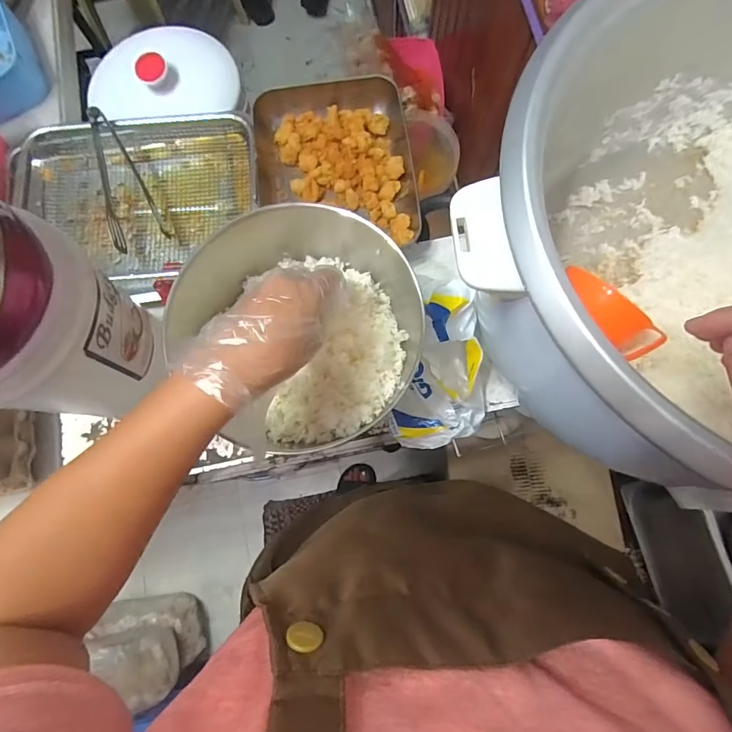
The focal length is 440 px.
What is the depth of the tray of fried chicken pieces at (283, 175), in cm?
57.1
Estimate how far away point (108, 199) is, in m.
0.534
